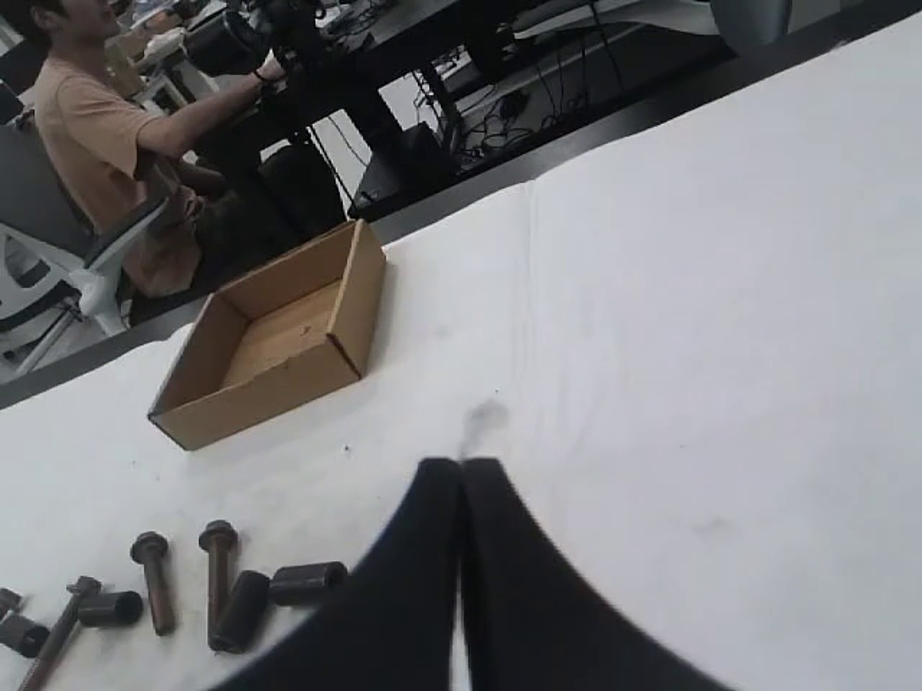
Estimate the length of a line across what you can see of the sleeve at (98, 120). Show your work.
Physical size ~ 20.4 cm
Edge pixels: (57, 97), (136, 141)
Size in the image = sqrt((136 - 57)**2 + (141 - 97)**2) = 90 px
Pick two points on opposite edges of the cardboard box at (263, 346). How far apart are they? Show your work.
Physical size ~ 17.7 cm
Edge pixels: (153, 404), (381, 286)
Size in the image = sqrt((381 - 153)**2 + (404 - 286)**2) = 257 px
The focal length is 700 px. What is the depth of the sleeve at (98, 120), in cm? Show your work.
Depth = focal length * physical size / size in the image = 700 * 20.4 / 90 = 158.7 cm
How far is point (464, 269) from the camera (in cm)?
50.2
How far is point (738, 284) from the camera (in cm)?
35.2
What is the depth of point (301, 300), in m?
0.600
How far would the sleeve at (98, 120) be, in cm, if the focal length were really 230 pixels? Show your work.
Depth = focal length * physical size / size in the image = 230 * 20.4 / 90 = 52.1 cm
